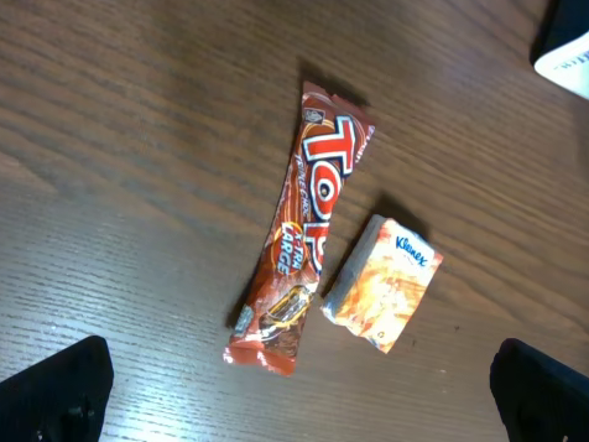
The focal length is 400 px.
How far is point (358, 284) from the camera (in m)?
0.243
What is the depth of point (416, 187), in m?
0.282
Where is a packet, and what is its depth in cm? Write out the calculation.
Location: (335, 131)
Opposite edges: (261, 366), (341, 99)
Size in the image = √((341 − 261)² + (366 − 99)²) = 279 px
Physical size ≈ 16.9 cm
Depth = focal length × physical size ÷ size in the image = 400 × 16.9 ÷ 279 = 24.2 cm
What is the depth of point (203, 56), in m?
0.231
